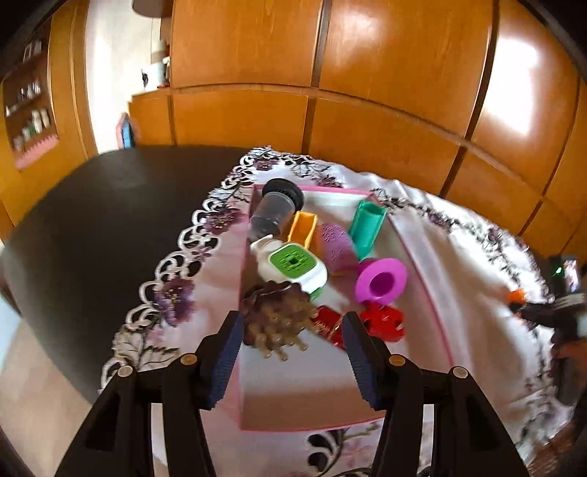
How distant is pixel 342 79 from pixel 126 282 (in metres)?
0.527

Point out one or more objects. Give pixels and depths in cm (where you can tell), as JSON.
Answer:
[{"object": "pink tray", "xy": [437, 323], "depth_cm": 18.3}, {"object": "dark table", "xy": [92, 220]}, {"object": "brown bristle brush", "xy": [279, 323], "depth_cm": 15.5}, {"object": "orange bin", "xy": [303, 229], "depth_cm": 26.0}, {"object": "magenta cup", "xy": [382, 281], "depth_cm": 21.5}, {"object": "shiny red bottle", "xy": [328, 325], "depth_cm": 18.2}]

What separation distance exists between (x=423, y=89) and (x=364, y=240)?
396 mm

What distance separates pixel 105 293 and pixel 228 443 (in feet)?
0.702

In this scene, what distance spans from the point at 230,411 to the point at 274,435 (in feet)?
0.132

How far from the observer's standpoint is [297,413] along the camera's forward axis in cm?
14.7

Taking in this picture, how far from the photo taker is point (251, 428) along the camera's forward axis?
0.121 m

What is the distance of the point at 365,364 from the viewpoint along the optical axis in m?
0.078

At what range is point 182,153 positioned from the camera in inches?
18.55

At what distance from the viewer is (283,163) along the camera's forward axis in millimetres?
425

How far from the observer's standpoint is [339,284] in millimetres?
237

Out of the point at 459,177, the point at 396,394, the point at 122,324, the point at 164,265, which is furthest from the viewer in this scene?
the point at 459,177

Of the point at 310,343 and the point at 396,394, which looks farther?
the point at 310,343

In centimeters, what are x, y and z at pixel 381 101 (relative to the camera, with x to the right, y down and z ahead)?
(19.4, -33.5, 37.4)

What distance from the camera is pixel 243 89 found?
0.413 m

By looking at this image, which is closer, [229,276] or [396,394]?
[396,394]

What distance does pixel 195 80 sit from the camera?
0.398 m

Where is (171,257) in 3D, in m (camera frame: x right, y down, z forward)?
(-0.146, 0.001, 0.248)
